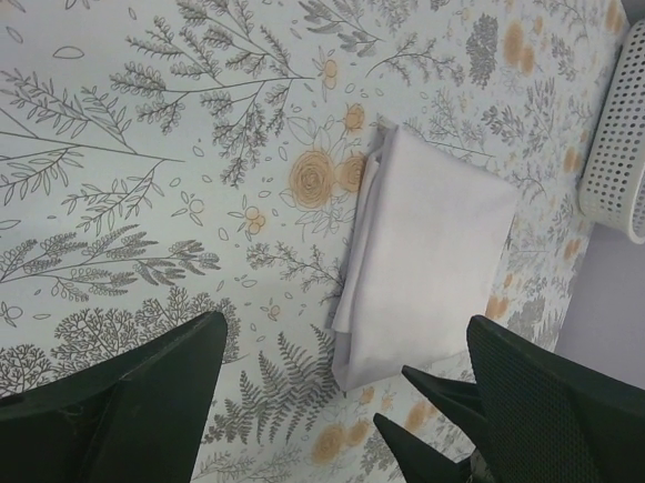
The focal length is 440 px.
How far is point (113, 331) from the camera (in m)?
0.224
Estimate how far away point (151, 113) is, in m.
0.209
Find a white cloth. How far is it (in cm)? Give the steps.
Position in the image: (433, 215)
Endpoints: (383, 378), (450, 155)
Apparent size = √((450 - 383)² + (378 - 155)²) = 233 px
Actual size ≈ 20.1 cm
Distance from the camera = focal length · actual size / apparent size = 440 · 20.1 / 233 = 38.0 cm
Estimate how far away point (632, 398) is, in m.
0.077
